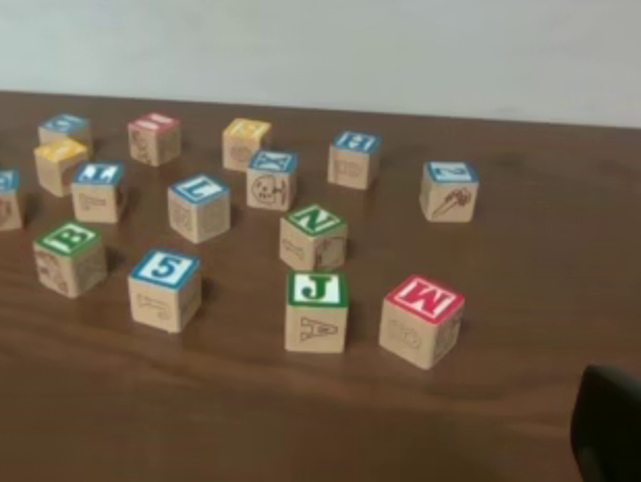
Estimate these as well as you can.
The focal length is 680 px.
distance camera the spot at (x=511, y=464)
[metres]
0.309
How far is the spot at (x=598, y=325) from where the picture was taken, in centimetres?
39.2
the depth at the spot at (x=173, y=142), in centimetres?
51.7
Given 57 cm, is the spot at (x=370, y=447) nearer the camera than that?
Yes
